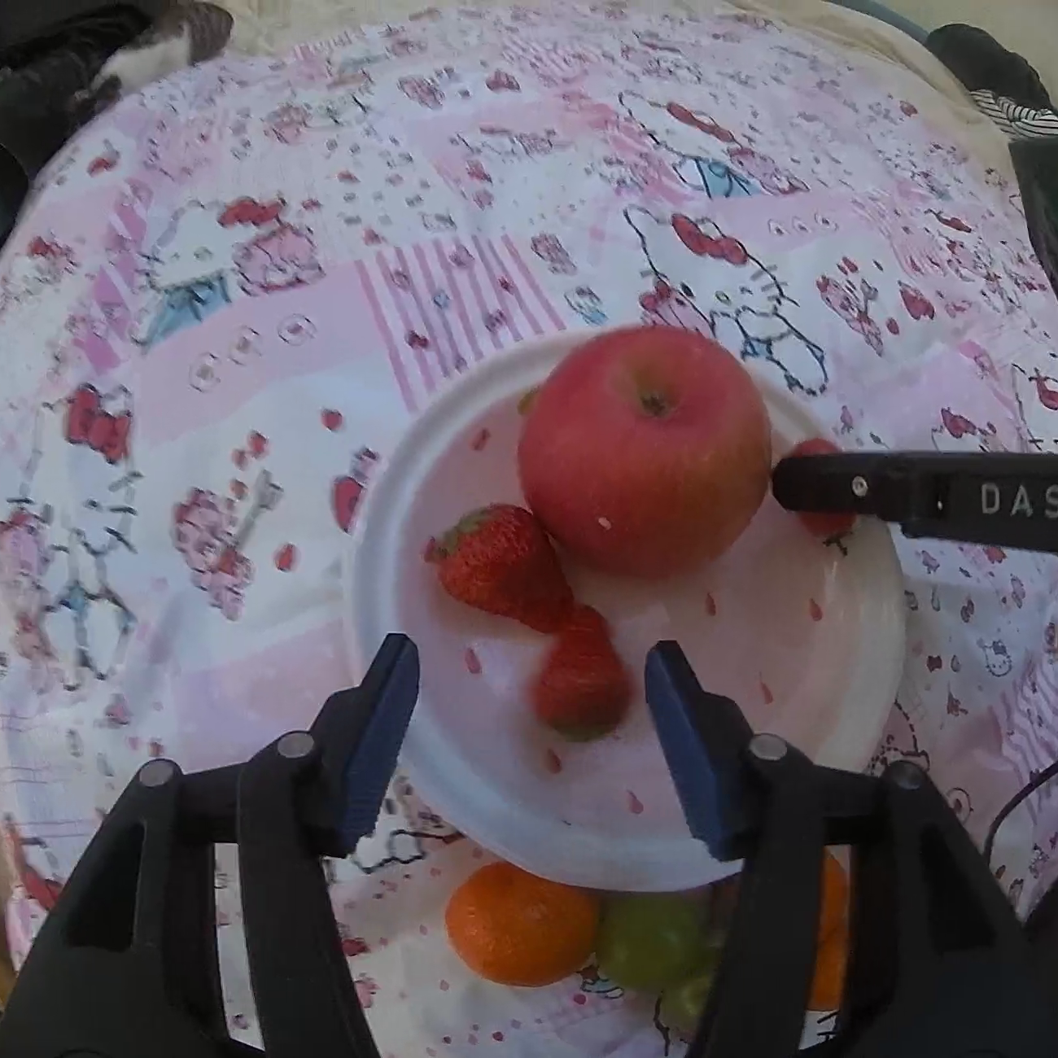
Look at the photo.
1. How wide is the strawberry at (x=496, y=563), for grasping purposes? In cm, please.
3.4 cm
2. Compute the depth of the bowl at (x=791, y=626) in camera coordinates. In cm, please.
17.1 cm
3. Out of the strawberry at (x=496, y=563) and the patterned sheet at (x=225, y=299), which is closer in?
the strawberry
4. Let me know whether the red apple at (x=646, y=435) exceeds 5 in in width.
no
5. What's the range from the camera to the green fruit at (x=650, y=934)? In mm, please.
99 mm
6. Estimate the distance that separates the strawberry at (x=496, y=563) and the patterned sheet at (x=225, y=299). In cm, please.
18.4 cm
